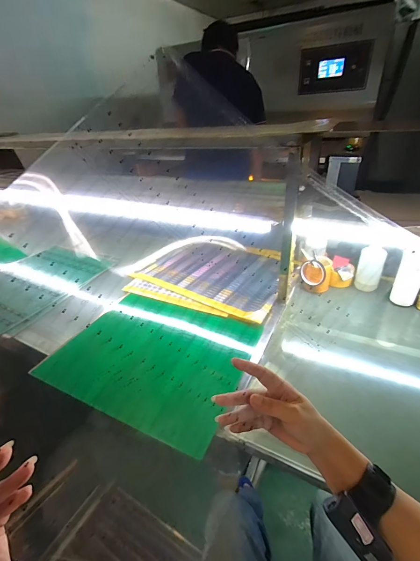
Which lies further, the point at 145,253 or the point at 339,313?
the point at 145,253

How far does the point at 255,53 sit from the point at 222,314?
5.599 feet

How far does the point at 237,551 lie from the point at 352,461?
35.0cm

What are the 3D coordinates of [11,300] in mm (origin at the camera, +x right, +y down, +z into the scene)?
(-700, 70, 982)

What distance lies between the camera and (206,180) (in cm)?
138.5

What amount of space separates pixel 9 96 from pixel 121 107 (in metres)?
0.90

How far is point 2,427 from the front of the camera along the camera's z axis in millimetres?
1234

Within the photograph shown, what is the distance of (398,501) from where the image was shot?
0.33 m

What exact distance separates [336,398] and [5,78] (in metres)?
2.54

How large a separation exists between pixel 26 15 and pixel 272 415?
2.71 metres

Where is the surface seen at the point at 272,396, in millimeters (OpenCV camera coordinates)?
(86, 160, 382)

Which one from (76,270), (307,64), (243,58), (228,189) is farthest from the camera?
(243,58)

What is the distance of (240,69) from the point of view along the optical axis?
1.43 metres

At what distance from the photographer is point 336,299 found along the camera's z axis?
1001 mm

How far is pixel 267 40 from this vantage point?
1600 millimetres

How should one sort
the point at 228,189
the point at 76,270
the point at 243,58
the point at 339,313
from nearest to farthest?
the point at 339,313
the point at 76,270
the point at 228,189
the point at 243,58

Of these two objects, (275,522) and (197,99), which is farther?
(197,99)

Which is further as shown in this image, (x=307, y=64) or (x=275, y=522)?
(x=307, y=64)

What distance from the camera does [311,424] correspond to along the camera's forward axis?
356 millimetres

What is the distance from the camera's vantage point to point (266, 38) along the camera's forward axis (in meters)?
1.60

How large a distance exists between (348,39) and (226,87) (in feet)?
2.02

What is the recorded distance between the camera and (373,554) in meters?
0.30

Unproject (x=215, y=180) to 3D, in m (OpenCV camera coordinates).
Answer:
(0.028, -0.484, 1.354)
